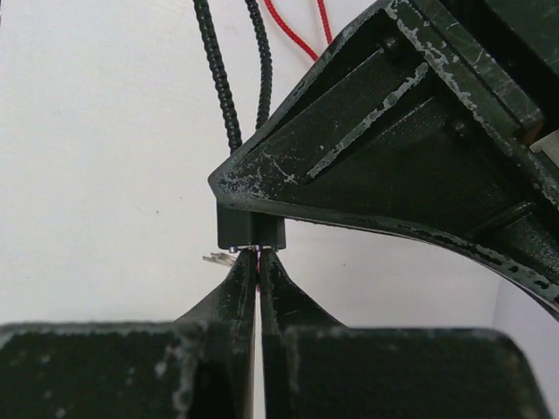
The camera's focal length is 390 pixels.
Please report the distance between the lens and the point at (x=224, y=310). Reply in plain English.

Its depth is about 86 millimetres.

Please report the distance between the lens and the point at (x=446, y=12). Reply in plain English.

Its depth is about 90 millimetres.

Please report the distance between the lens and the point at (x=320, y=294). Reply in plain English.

Its depth is about 416 millimetres.

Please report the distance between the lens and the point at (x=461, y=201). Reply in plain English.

Its depth is about 96 millimetres.

